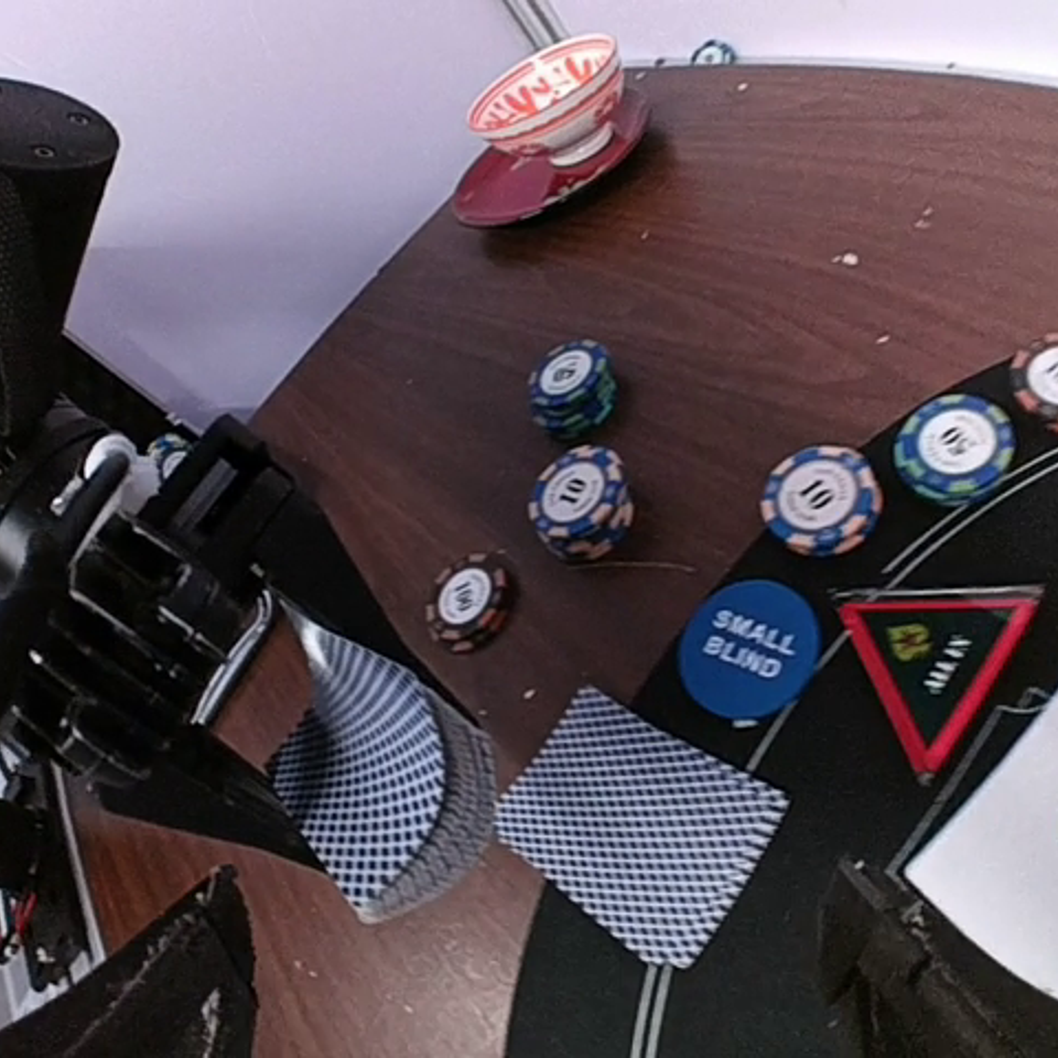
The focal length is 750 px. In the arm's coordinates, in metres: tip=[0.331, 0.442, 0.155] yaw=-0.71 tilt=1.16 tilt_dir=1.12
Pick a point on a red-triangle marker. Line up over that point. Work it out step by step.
Red-triangle marker: at (937, 649)
Where the gripper would land: (778, 963)
Error right in the picture ~ 0.066 m
Error up in the picture ~ 0.082 m
Picture right, in the arm's axes = (cos(yaw), sin(yaw)) = (cos(-0.71), sin(-0.71)) = (0.758, -0.652)
Picture up, in the arm's axes = (-sin(yaw), cos(yaw)) = (0.652, 0.758)
Move = error right * picture right + error up * picture up = 0.066 * (0.758, -0.652) + 0.082 * (0.652, 0.758) = (0.103, 0.019) m
Target = tip + move = (0.331, 0.442) + (0.103, 0.019) = (0.434, 0.461) m
Length of the move = sqrt(0.103**2 + 0.019**2) = 0.105 m
Lined up already (within 0.02 m)? 0.105 >= 0.02, so no
